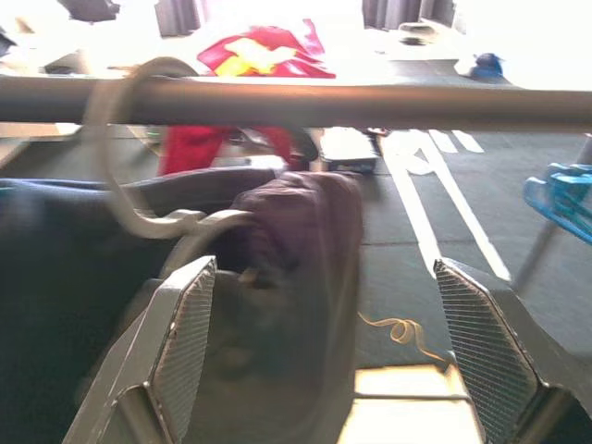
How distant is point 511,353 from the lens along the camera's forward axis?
7.2 centimetres

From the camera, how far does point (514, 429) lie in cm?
7.2

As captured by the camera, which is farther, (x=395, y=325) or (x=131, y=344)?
(x=395, y=325)

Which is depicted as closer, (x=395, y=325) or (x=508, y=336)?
(x=508, y=336)

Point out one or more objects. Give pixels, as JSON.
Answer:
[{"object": "silver-hooked hanger", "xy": [100, 118]}]

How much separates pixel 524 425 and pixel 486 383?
0.036 feet

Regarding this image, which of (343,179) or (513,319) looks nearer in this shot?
(513,319)

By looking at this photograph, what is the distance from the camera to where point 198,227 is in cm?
13.7

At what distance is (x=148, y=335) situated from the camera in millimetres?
74

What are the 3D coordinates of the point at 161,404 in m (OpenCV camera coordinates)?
(-0.025, 0.035, 0.069)

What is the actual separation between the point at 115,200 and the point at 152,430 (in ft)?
0.252

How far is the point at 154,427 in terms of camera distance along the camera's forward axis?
0.070 metres

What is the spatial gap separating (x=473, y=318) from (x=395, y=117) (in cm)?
11.9

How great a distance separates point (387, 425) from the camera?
2.772 ft

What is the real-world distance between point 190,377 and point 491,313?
0.221ft

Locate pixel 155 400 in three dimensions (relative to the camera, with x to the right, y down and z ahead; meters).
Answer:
(-0.025, 0.033, 0.067)

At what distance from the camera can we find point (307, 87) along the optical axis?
0.584 feet

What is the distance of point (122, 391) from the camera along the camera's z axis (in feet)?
0.212
